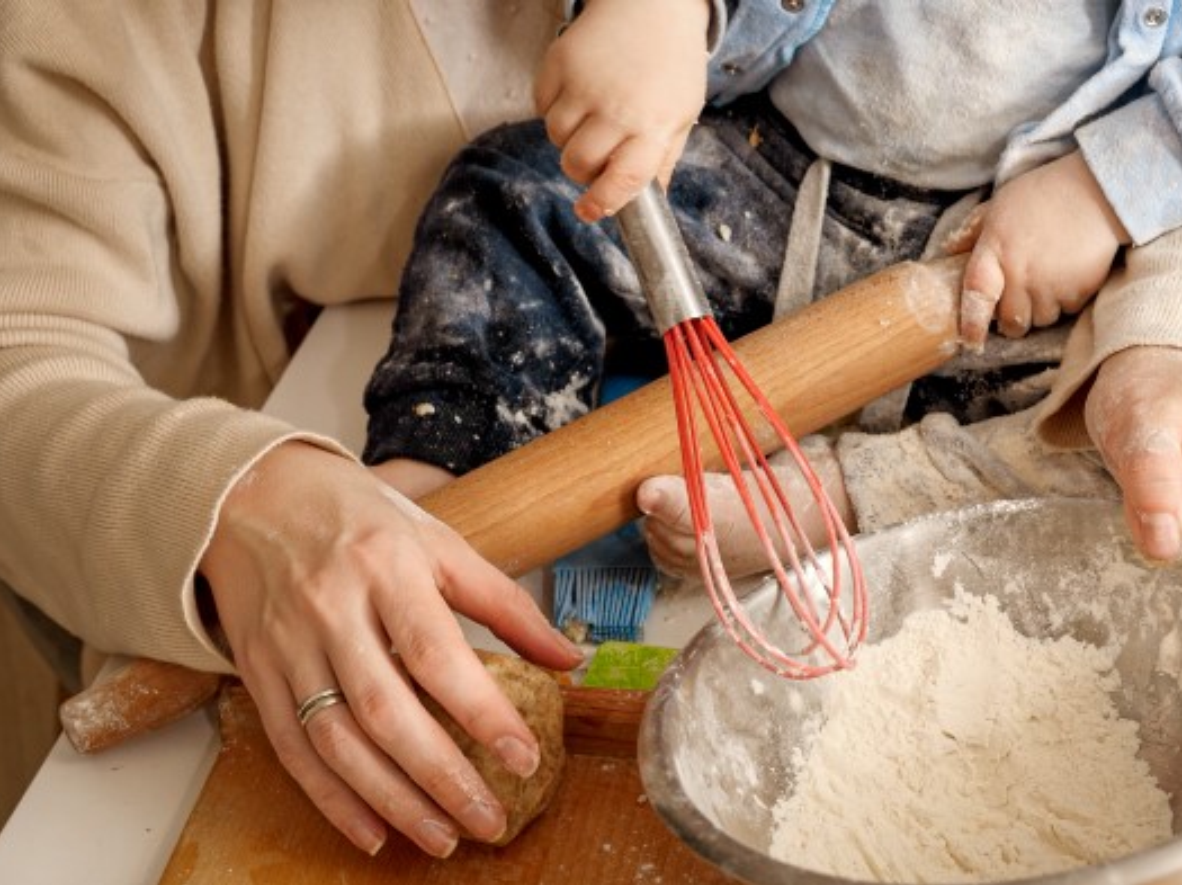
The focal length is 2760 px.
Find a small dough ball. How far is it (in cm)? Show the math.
Pixel: (543, 726)
Edges: (509, 654), (521, 832)
Span in pixels = sqrt((521 - 509)**2 + (832 - 654)**2) = 178 px
True span ~ 6.4 cm
Distance from the camera = focal length * true span / span in pixels = 2760 * 6.4 / 178 = 99.2 cm
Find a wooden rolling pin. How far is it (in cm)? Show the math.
Pixel: (620, 460)
Edges: (66, 730), (957, 291)
Span in pixels = sqrt((957 - 66)**2 + (730 - 291)**2) = 993 px
True span ~ 38.8 cm
Distance from the camera = focal length * true span / span in pixels = 2760 * 38.8 / 993 = 107.8 cm
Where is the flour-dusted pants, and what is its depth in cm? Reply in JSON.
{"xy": [588, 309], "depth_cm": 118.0}
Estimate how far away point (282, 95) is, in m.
1.225
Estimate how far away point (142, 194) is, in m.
1.204
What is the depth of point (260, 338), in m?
1.295
